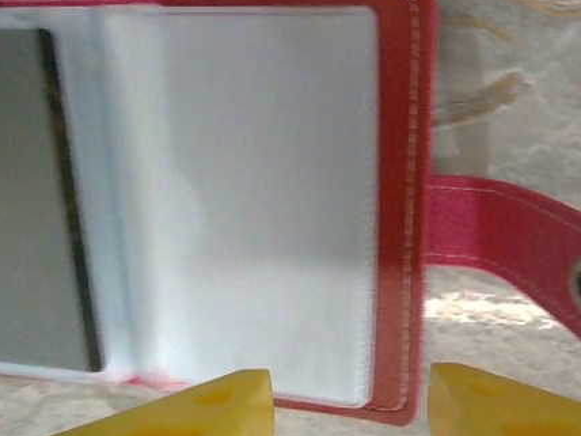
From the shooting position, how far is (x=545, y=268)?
0.096 meters

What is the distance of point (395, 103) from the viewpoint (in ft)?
0.364

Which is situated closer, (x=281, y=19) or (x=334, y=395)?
(x=281, y=19)

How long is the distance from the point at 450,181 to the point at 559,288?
3.5 cm

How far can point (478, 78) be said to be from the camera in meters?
0.108

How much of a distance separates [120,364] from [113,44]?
0.081 m

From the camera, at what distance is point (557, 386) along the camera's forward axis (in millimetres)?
125

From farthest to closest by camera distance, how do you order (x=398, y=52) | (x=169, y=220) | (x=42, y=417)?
(x=42, y=417) > (x=169, y=220) > (x=398, y=52)

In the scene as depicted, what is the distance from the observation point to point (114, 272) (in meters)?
0.137

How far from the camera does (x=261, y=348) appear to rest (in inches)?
5.41

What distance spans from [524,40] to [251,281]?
0.083 meters

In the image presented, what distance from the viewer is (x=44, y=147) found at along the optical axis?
12.7 centimetres

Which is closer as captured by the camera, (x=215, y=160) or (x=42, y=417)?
(x=215, y=160)

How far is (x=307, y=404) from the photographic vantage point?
0.456 ft

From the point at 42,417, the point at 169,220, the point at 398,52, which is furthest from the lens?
the point at 42,417

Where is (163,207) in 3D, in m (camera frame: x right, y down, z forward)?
(-0.030, -0.003, 0.131)

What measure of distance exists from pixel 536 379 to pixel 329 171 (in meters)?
0.072

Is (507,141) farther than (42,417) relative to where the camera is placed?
No

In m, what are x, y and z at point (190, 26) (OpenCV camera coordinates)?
(-0.022, -0.043, 0.118)

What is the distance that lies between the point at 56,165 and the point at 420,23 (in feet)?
0.290

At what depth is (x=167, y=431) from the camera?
0.246 feet

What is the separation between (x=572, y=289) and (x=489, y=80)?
47mm

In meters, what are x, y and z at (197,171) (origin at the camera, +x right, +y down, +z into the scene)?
(-0.021, -0.011, 0.127)
